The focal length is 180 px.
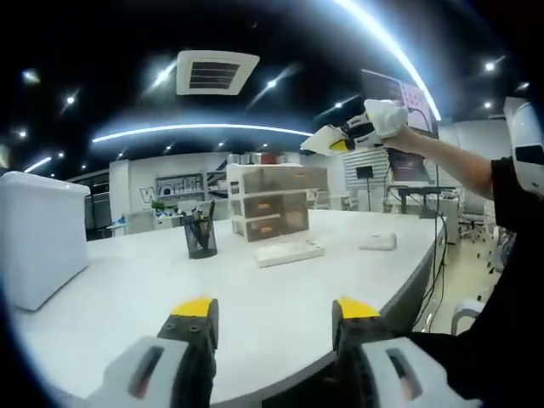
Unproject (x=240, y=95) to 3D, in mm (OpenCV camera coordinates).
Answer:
(-623, -2156, 2667)

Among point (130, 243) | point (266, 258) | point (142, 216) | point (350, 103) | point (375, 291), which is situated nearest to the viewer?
point (375, 291)

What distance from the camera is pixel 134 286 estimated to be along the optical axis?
242mm

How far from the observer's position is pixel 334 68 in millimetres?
1969

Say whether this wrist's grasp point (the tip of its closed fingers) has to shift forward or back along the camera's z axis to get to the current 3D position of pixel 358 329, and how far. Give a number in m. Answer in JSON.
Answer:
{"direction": "back", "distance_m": 0.056}

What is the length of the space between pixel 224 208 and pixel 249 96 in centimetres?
214.6

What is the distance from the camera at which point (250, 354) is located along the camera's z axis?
0.125 meters

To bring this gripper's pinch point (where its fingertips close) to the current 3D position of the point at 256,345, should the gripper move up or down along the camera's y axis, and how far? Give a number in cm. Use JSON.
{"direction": "down", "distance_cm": 7.4}

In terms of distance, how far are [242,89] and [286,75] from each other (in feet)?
2.577

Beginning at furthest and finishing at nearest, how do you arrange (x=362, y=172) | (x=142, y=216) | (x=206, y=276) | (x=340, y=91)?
(x=362, y=172) > (x=340, y=91) > (x=142, y=216) > (x=206, y=276)

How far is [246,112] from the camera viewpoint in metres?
3.318

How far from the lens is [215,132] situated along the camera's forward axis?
13.396 feet

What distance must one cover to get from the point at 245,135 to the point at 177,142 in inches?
76.18

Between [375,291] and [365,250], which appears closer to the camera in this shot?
[375,291]

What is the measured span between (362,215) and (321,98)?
3.189 m

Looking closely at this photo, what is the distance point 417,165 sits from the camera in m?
0.856

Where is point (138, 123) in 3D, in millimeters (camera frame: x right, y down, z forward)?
(-2811, -1873, 2489)

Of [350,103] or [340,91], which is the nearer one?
[340,91]

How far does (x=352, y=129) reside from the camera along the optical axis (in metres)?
0.348

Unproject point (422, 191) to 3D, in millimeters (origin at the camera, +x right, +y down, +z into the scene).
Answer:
(743, -119, 678)

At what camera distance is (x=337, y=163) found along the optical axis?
5428 mm

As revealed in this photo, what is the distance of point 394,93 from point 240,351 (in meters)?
1.271

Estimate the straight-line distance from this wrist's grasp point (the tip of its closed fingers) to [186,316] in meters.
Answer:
0.066

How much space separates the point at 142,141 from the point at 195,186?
213.9 centimetres

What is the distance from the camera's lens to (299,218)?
1.947ft

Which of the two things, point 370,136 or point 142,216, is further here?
point 142,216

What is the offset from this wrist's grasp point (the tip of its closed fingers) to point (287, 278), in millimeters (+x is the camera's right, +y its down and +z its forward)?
(23, 54, 159)
